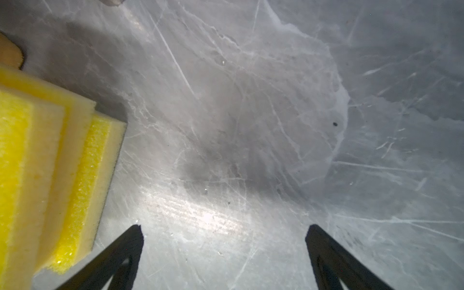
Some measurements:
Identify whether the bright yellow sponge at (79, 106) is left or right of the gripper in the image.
Looks like left.

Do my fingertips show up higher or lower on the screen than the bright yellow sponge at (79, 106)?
The fingertips are lower in the photo.

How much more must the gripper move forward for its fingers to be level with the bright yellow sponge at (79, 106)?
The bright yellow sponge at (79, 106): 3.7 cm.

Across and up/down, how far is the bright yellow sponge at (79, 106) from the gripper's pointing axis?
Move the gripper 8.9 cm to the left and 6.0 cm up.

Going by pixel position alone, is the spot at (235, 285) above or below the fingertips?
In the picture, the spot at (235, 285) is below the fingertips.

